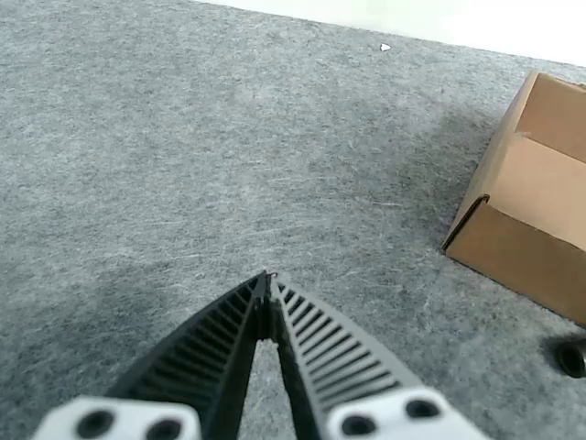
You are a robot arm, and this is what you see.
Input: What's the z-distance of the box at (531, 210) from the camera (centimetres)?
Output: Around 27.1 centimetres.
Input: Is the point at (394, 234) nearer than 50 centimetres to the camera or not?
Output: yes
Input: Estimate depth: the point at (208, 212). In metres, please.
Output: Approximately 0.246 metres.
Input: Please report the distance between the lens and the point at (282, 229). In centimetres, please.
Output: Close to 24.4 centimetres.
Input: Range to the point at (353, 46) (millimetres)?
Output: About 396 millimetres.
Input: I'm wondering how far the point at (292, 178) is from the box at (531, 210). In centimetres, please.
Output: About 15.7 centimetres.
